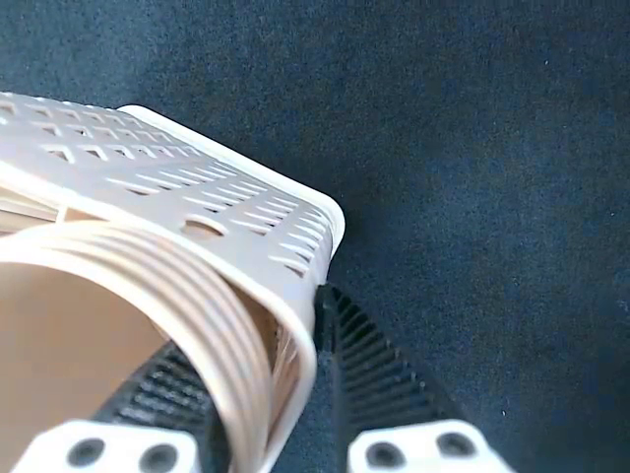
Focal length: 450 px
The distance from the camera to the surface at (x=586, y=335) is 23.7 centimetres.
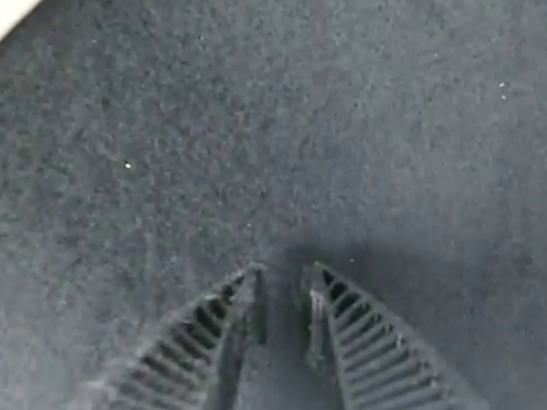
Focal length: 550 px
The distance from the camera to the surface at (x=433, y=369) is 9.4 centimetres.
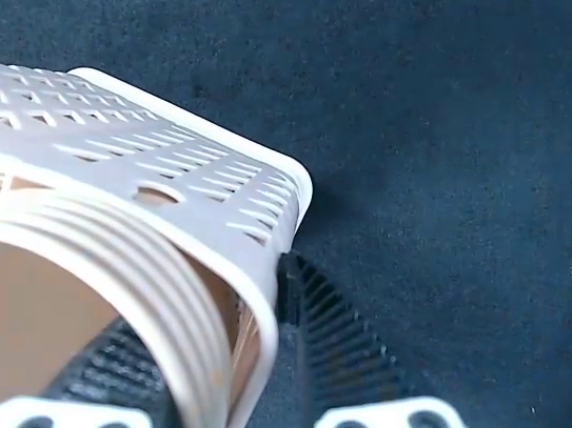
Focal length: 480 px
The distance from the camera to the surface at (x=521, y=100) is 21.2 centimetres.
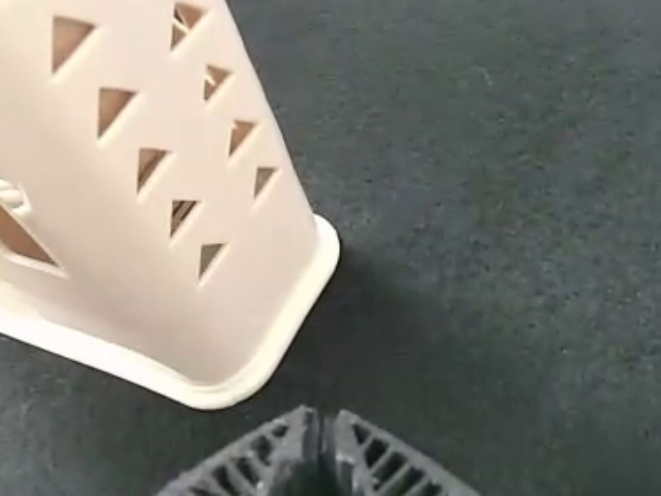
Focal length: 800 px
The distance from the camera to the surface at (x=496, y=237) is 21.4 centimetres.
